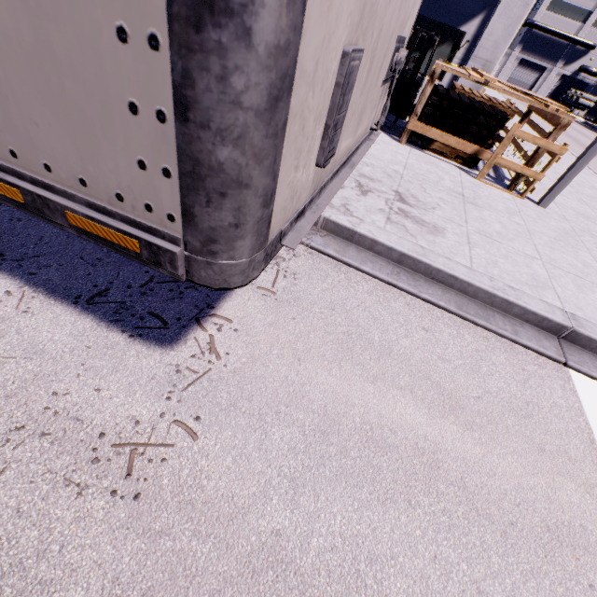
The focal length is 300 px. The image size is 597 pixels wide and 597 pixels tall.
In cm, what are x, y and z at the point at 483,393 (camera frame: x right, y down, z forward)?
(177, 90, 285)

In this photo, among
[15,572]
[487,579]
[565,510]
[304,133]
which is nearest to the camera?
[304,133]

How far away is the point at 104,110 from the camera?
2.18 ft

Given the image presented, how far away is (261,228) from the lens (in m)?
0.85

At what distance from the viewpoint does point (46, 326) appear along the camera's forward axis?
85.1 inches

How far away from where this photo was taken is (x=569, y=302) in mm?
3990

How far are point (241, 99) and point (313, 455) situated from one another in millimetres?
2087

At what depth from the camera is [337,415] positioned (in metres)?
2.29

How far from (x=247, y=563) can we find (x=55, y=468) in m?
1.17

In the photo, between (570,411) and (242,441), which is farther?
(570,411)

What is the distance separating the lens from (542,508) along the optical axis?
87.5 inches

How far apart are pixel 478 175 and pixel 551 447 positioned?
6.17 meters

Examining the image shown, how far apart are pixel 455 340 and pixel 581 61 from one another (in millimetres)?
82614

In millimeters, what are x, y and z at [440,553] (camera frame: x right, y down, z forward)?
(883, 1584, 1854)

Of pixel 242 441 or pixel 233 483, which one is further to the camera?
pixel 242 441

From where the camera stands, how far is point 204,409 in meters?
2.07

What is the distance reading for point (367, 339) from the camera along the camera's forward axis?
2928 millimetres

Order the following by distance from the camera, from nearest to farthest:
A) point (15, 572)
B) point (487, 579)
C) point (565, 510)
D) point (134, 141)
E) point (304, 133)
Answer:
point (134, 141) < point (304, 133) < point (15, 572) < point (487, 579) < point (565, 510)

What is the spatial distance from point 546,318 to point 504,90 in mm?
5204

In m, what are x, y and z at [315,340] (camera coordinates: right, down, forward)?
(0.16, 0.38, 2.74)

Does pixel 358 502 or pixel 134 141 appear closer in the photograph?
pixel 134 141

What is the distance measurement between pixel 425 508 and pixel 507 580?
0.58 meters

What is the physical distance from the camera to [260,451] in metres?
1.98
